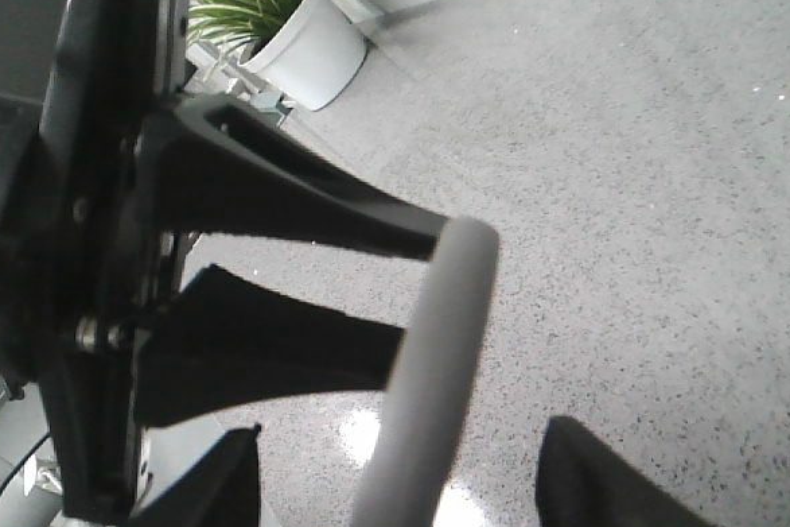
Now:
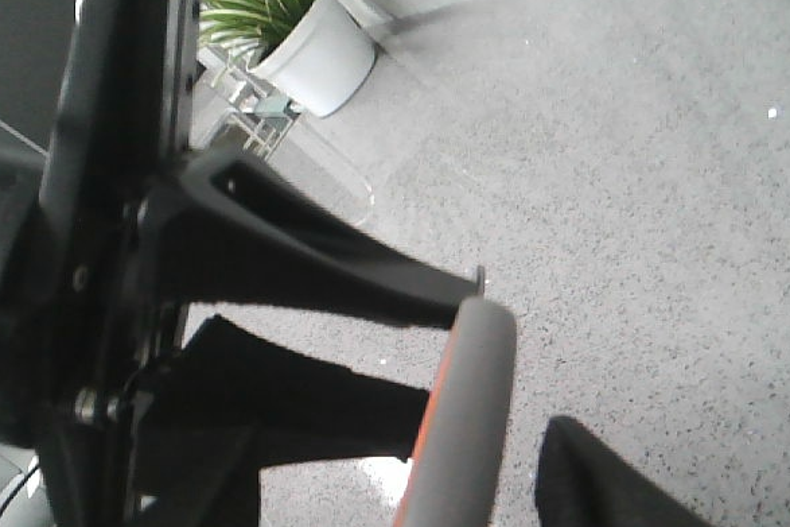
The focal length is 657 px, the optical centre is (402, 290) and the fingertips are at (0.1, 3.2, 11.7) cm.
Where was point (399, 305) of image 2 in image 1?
[388, 236]
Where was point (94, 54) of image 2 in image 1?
out of view
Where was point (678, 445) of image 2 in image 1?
[669, 410]
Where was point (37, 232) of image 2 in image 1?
[37, 162]
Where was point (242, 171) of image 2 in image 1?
[235, 115]
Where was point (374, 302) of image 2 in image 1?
[365, 235]
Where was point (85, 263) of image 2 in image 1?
[84, 195]
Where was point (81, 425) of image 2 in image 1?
[83, 352]
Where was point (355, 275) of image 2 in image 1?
[347, 207]
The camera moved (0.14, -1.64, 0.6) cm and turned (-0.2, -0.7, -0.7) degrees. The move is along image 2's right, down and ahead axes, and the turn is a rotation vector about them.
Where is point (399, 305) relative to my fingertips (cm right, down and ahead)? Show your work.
In image 1: (388, 236)
Lens distortion: small
With the camera's turn undone = (388, 236) rotated by (0.2, 0.7, 0.7) degrees = (397, 234)
Parallax in y = 234 - 305 = -71 px
Pixels from centre = 234 - 290 = -56 px
Depth = (focal length * move down - pixels from centre * move ahead) / parallax = (657 * (-1.64) - (-56) * 0.6) / (-71) = (-1077.48 - (-33.6)) / (-71) = -1043.88 / (-71) = 14.7 cm
Right of the camera = (x - centre x) * depth / focal length = (399 - 402) * 14.7 / 657 = -0.1 cm
Down from the camera = (y - centre y) * depth / focal length = (305 - 290) * 14.7 / 657 = 0.3 cm
From the fingertips = (right, down, depth) - fingertips = (-0.1, 0.3, 14.7) - (0.1, 3.2, 11.7) = (-0.2, -2.9, 3.0) cm
Between the fingers? no
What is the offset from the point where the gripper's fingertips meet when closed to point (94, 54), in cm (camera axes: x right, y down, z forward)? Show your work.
In image 1: out of view, so can't triangulate
Depth by eye ≈ 12.4 cm
Right of the camera = (x - centre x) * depth / focal length = (94 - 402) * 12.4 / 657 = -5.8 cm
Down from the camera = (y - centre y) * depth / focal length = (54 - 290) * 12.4 / 657 = -4.5 cm
From the fingertips = (right, down, depth) - fingertips = (-5.8, -4.5, 12.4) - (0.1, 3.2, 11.7) = (-5.9, -7.7, 0.7) cm
Between the fingers? no
